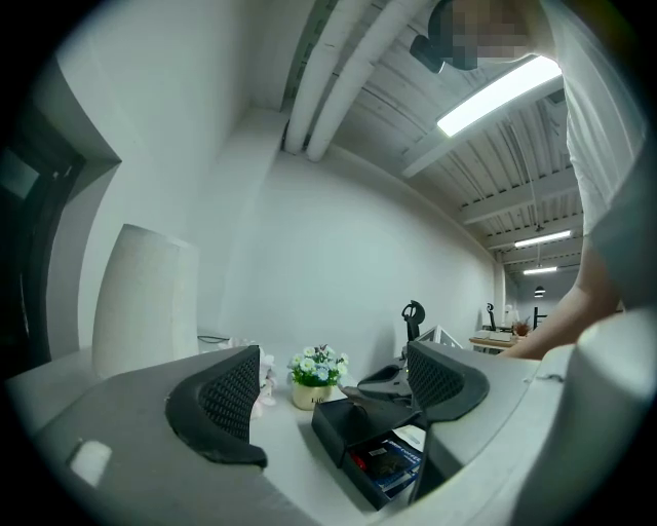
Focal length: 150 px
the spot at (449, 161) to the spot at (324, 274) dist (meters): 2.14
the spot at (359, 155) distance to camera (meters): 1.45
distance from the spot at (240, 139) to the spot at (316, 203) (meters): 0.83
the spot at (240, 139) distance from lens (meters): 0.91
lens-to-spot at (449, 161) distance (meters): 1.50
